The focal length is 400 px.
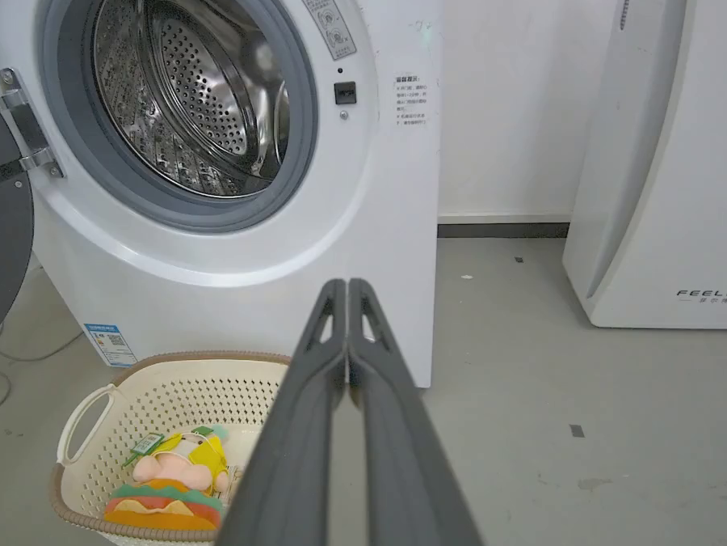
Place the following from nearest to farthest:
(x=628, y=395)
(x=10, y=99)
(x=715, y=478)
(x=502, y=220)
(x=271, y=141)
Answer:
(x=10, y=99) < (x=715, y=478) < (x=628, y=395) < (x=271, y=141) < (x=502, y=220)

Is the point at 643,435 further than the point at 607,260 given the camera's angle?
No

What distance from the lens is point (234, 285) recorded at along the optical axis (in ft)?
1.840

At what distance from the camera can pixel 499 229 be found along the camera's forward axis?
1.020m

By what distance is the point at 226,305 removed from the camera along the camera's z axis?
1.923 feet

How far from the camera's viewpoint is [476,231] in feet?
3.373

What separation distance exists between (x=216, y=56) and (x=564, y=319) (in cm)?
84.3

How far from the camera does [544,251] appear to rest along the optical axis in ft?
3.224

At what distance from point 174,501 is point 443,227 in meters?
0.817

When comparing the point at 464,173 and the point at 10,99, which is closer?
the point at 10,99

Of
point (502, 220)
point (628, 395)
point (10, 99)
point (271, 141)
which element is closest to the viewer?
point (10, 99)

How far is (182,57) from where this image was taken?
735 mm

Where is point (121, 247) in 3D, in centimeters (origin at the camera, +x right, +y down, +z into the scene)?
(-35.5, -3.7, 55.9)

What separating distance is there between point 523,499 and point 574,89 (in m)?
0.759

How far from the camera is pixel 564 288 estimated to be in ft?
2.850

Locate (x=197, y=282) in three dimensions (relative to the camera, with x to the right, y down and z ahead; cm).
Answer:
(-24.4, 1.3, 56.9)

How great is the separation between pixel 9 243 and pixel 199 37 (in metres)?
0.499

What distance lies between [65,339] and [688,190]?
119.1cm

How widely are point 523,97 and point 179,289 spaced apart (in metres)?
0.765

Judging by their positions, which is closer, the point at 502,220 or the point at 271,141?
the point at 271,141

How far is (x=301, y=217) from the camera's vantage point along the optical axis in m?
0.503

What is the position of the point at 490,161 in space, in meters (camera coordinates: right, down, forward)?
(0.289, -0.256, 0.919)

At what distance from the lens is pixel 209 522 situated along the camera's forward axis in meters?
0.462
